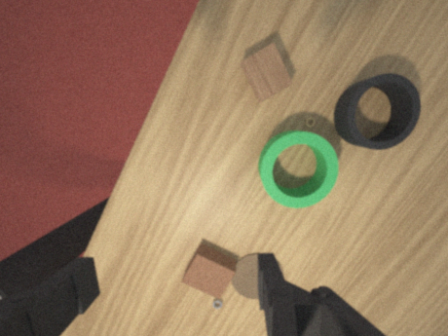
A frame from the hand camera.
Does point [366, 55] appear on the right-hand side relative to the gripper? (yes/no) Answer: yes
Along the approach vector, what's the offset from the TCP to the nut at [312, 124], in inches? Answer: roughly 10.3 in
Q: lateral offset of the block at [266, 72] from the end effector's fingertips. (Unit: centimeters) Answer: 6.5 cm right
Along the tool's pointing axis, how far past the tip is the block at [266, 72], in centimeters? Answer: roughly 23.3 cm
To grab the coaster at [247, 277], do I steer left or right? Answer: right
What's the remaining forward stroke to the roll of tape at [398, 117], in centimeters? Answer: roughly 24.5 cm
